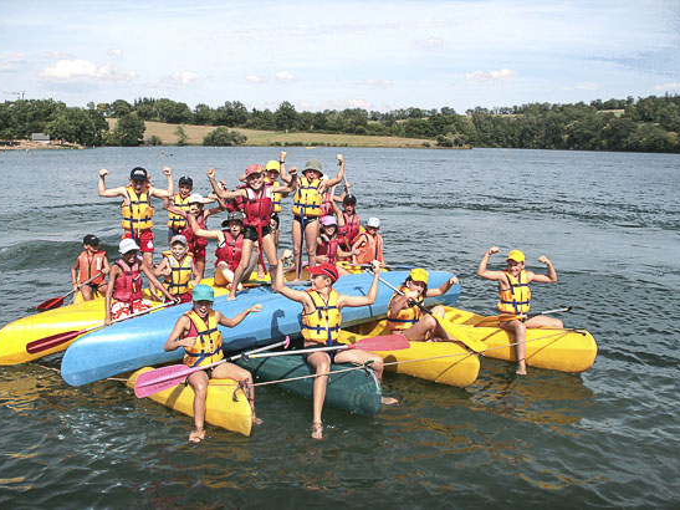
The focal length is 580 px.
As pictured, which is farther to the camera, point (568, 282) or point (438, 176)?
point (438, 176)

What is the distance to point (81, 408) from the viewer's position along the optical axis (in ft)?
24.5

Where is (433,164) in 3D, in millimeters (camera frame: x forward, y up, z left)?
(61680, 9475, -9791)

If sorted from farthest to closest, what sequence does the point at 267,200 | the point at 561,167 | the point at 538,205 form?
1. the point at 561,167
2. the point at 538,205
3. the point at 267,200

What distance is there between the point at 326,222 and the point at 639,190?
32906 mm

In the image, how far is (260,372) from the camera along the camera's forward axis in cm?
785

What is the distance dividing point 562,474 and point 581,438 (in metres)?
0.88

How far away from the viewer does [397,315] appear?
329 inches

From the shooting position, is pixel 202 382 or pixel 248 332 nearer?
pixel 202 382

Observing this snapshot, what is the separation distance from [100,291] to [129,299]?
1.59 meters

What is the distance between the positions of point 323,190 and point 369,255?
198 cm

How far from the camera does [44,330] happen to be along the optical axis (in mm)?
8523

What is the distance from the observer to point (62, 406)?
751 centimetres

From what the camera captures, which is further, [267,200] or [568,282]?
[568,282]

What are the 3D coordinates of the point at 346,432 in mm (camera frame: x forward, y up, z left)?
(6925, -2097, -73)

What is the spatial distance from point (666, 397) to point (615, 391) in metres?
0.65

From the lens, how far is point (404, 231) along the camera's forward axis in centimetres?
2201

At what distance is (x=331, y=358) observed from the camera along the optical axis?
23.7ft

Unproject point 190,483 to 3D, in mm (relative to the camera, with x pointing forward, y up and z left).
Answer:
(5896, -2311, 1512)

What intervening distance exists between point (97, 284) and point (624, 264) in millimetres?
13669

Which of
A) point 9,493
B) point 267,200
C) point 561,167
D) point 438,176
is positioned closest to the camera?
point 9,493

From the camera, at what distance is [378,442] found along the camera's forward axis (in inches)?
266

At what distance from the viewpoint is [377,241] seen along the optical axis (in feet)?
36.2
